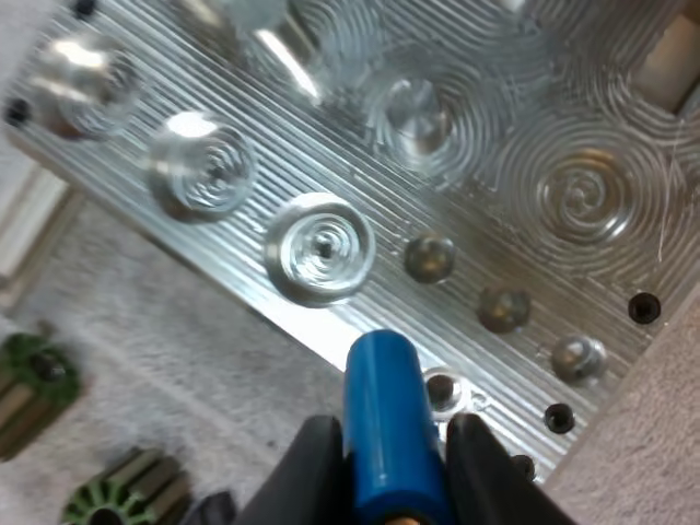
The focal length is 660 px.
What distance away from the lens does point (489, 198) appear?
227mm

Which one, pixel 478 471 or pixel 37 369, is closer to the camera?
pixel 478 471

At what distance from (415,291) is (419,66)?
7.7 centimetres

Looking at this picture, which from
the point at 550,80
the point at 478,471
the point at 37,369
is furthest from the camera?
the point at 37,369

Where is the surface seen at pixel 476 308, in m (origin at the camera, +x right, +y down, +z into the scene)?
(0.041, 0.012, 0.229)

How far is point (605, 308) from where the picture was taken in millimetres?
225

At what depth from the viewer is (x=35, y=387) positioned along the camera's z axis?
0.28 meters

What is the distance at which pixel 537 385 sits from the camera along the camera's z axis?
22.8 centimetres

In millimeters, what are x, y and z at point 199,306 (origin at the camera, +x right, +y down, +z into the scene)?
(-70, 15, 294)

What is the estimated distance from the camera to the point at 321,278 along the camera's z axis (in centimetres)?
23.6

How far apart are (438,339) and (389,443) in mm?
120

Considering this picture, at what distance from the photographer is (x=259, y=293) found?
238 mm

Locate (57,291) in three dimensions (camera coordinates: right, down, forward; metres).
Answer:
(-0.134, 0.008, 0.300)

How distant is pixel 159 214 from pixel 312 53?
79 mm

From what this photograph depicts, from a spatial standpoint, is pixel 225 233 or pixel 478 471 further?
pixel 225 233

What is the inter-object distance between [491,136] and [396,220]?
0.04 metres

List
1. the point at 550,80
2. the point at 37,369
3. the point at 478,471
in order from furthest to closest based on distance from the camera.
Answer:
the point at 37,369 → the point at 550,80 → the point at 478,471

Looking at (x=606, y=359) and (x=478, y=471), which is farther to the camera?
(x=606, y=359)

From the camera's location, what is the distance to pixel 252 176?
235 millimetres

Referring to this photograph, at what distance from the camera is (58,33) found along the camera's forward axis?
0.788ft

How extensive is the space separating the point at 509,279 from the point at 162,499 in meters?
0.17

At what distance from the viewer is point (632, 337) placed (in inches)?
8.87

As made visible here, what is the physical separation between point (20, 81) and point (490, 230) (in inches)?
7.02
